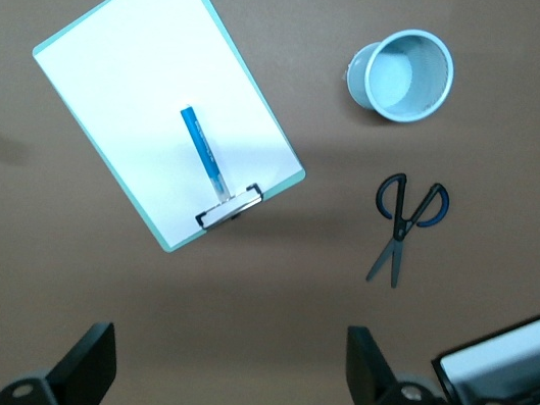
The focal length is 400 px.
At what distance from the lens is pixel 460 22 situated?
0.47 meters

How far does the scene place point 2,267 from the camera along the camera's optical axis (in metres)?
0.55

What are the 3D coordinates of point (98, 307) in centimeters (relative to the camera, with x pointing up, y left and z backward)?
(-15.2, 24.9, -56.9)

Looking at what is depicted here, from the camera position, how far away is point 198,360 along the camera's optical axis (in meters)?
0.60

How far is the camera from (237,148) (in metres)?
0.51

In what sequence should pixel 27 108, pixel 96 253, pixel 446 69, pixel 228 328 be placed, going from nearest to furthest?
pixel 446 69 → pixel 27 108 → pixel 96 253 → pixel 228 328

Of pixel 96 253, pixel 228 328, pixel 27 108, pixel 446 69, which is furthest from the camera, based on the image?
pixel 228 328

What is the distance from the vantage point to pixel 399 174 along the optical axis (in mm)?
521

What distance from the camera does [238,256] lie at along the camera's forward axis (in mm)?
551

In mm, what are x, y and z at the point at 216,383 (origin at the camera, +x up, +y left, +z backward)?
(-276, 82, -607)

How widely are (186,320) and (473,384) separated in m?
0.43

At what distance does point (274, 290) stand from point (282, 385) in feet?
0.53

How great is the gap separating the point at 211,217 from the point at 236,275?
94 millimetres

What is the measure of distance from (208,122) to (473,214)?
375 mm

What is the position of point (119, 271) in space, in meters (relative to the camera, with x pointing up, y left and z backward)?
(-0.098, 0.212, -0.554)

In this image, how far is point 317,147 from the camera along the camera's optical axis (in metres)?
0.51

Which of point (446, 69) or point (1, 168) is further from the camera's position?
point (1, 168)

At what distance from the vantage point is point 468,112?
0.50 m

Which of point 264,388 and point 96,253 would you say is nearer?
point 96,253

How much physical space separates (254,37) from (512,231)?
433 mm

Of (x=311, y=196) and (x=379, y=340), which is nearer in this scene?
(x=311, y=196)

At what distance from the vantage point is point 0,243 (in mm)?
539

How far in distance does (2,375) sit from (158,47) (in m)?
0.55
